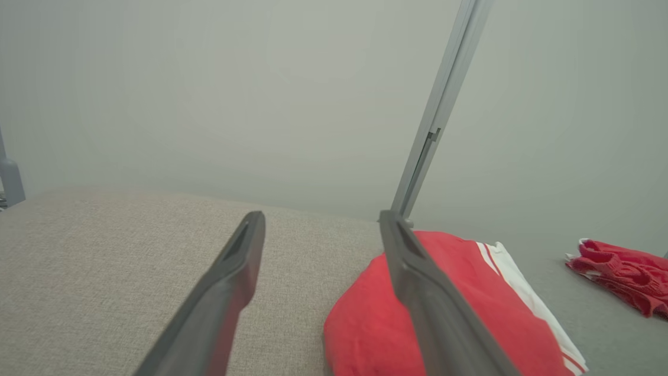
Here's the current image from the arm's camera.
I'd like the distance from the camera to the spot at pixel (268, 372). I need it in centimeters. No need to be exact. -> About 21 centimeters from the camera.
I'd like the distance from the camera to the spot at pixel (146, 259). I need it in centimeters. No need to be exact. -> About 29 centimeters from the camera.
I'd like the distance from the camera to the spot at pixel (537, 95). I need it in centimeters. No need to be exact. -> About 71 centimeters from the camera.
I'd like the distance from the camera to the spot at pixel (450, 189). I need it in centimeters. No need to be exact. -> About 81 centimeters from the camera.
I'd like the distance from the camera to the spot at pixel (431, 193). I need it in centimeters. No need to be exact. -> About 81 centimeters from the camera.
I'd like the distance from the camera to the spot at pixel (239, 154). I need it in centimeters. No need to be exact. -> About 70 centimeters from the camera.
